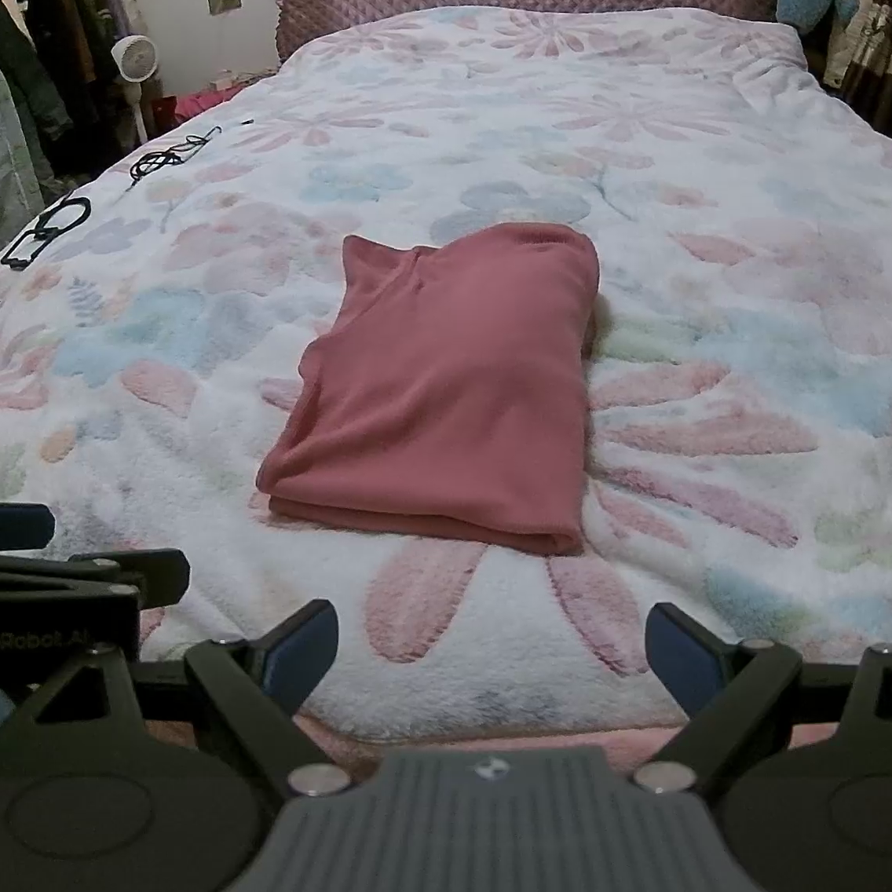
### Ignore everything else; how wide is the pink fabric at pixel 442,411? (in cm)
I'd put it at 17.4cm.

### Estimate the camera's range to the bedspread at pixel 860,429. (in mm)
Close to 333mm.

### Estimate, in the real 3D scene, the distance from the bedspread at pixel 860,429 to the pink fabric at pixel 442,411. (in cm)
About 27.0cm, straight-line.

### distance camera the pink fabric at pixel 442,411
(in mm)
Around 324mm.

